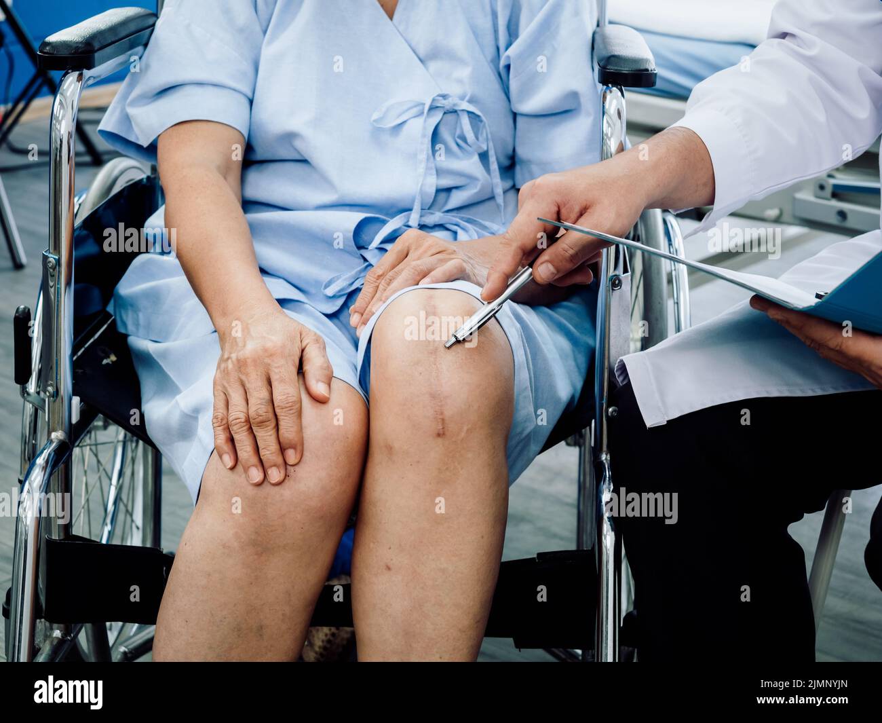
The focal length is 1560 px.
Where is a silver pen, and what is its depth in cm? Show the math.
Position in the image: (490, 308)
Endpoints: (444, 347), (532, 269)
Span in the image = √((532 − 444)² + (347 − 269)²) = 118 px
Actual span ≈ 9.7 cm
Distance from the camera = focal length × actual span ÷ span in the image = 1560 × 9.7 ÷ 118 = 128.2 cm
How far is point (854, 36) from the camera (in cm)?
142.5
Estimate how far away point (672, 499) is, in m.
1.332
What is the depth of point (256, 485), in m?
1.249
